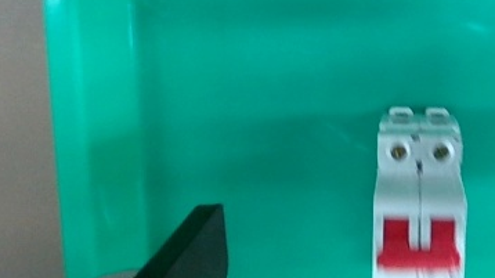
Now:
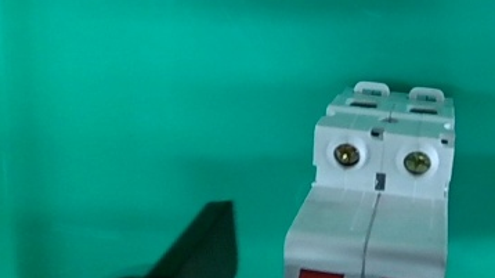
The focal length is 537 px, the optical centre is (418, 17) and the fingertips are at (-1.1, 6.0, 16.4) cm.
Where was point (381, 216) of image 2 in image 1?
[424, 184]
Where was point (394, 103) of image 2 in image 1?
[418, 119]
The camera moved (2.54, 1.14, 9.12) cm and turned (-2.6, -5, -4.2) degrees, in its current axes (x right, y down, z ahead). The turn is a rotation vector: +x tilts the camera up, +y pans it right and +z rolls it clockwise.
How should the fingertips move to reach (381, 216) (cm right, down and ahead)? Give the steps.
In image 1: (424, 184)
Lens distortion: small
Without the rotation = (424, 184) rotated by (2.6, 5, 4.2) degrees = (459, 160)
Parallax in x = 459 − 381 = 78 px
Pixels from centre = 459 − 418 = 41 px
Depth = (focal length × move right − pixels from centre × move ahead) / parallax = (537 × 2.54 − 41 × 9.12) / 78 = (1363.98 − 373.92) / 78 = 990.06 / 78 = 12.7 cm
Right of the camera = (x − centre x) × depth / focal length = (381 − 418) × 12.7 / 537 = -0.9 cm
Down from the camera = (y − centre y) × depth / focal length = (216 − 17) × 12.7 / 537 = 4.7 cm
From the fingertips = (right, down, depth) − fingertips = (-0.9, 4.7, 12.7) − (-1.1, 6.0, 16.4) = (0.2, -1.3, -3.7) cm
Between the fingers? maybe
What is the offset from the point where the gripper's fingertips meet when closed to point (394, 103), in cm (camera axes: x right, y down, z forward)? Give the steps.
In image 1: (418, 119)
Lens distortion: small
Without the rotation = (418, 119) rotated by (2.6, 5, 4.2) degrees = (458, 96)
Parallax in x = 458 − 394 = 64 px
Pixels from centre = 458 − 418 = 40 px
Depth = (focal length × move right − pixels from centre × move ahead) / parallax = (537 × 2.54 − 40 × 9.12) / 64 = (1363.98 − 364.8) / 64 = 999.18 / 64 = 15.6 cm
Right of the camera = (x − centre x) × depth / focal length = (394 − 418) × 15.6 / 537 = -0.7 cm
Down from the camera = (y − centre y) × depth / focal length = (103 − 17) × 15.6 / 537 = 2.5 cm
From the fingertips = (right, down, depth) − fingertips = (-0.7, 2.5, 15.6) − (-1.1, 6.0, 16.4) = (0.4, -3.5, -0.8) cm
Between the fingers? no
